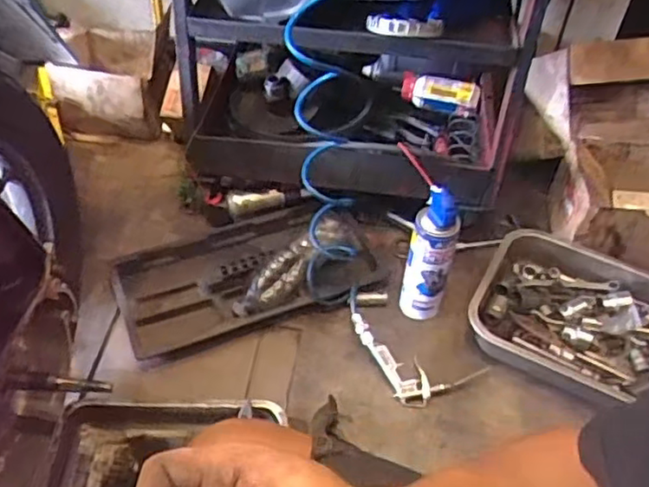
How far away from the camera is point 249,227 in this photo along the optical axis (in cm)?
118.8

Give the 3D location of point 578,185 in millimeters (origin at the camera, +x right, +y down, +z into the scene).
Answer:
(437, -99, 1123)

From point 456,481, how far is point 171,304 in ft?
2.60

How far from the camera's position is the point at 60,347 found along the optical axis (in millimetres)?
703

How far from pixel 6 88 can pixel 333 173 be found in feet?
1.95

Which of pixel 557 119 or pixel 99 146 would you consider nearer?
pixel 557 119

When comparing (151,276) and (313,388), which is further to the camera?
(151,276)

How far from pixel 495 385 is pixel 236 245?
512mm

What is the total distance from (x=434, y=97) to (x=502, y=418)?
2.071ft

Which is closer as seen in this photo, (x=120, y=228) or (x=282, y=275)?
(x=282, y=275)

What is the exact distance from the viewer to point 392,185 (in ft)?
3.85

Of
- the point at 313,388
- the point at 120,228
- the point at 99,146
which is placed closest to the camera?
the point at 313,388

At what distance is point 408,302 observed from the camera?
3.559 ft

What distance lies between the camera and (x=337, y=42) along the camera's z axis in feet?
3.25

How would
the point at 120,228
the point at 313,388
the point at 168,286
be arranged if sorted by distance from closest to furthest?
the point at 313,388 → the point at 168,286 → the point at 120,228

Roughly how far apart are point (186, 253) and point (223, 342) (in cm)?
19.9

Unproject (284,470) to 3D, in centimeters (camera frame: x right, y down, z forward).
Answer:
(-1.8, 10.4, 29.6)

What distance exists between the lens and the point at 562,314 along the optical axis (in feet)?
3.59

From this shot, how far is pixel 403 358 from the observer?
1.02 meters

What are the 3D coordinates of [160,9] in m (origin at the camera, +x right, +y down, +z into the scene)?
(-0.391, -0.558, 1.535)

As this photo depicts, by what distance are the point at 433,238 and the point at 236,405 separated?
373 mm

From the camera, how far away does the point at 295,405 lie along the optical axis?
96.8 centimetres

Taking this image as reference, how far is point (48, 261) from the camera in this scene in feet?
1.92
